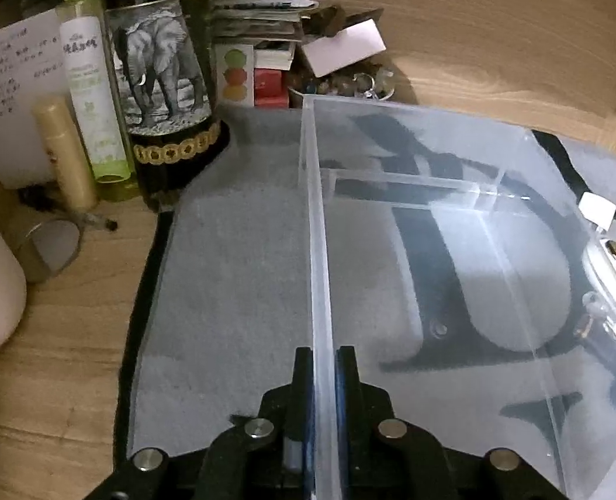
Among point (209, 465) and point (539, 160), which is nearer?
point (209, 465)

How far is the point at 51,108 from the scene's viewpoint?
0.195 metres

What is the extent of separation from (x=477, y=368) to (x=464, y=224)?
118 mm

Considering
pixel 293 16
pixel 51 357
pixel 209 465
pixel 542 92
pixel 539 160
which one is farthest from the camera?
pixel 542 92

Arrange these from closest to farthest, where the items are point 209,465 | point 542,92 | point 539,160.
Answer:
point 209,465
point 539,160
point 542,92

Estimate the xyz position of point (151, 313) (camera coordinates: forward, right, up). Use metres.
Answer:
(0.193, -0.092, -0.036)

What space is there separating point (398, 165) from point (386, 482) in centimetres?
21.5

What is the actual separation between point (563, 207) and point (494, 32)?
0.290m

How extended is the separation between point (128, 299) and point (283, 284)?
4.02 inches

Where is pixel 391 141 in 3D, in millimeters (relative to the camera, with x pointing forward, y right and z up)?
(229, 55, 73)

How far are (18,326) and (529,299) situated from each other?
0.352 m

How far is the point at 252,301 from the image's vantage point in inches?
7.97

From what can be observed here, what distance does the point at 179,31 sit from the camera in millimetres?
164

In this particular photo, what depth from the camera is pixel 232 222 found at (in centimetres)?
23.6

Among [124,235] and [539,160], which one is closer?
[539,160]

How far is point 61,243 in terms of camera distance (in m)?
0.239

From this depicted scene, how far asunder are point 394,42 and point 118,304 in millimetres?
372

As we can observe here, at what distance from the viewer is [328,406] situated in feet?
0.292

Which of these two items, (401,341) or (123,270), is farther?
(123,270)

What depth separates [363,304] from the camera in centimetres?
20.5

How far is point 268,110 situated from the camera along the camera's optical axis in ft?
0.939

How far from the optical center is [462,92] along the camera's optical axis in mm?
394

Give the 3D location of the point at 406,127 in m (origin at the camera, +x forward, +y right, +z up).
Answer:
(0.220, 0.064, 0.081)
